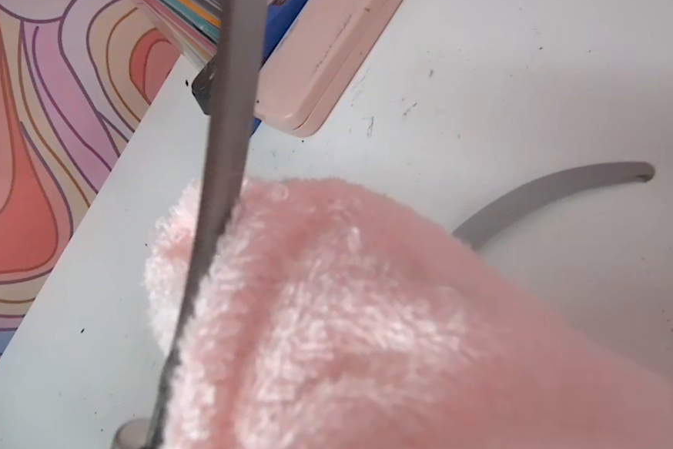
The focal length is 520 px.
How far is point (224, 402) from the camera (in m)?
0.068
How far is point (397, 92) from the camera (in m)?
0.376
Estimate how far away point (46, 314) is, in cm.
52.7
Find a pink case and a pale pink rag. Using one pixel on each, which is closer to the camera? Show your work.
Pink case: pixel (309, 70), depth ≈ 40.1 cm
Pale pink rag: pixel (391, 372), depth ≈ 6.4 cm
Depths: 6.4 < 40.1
Answer: pale pink rag
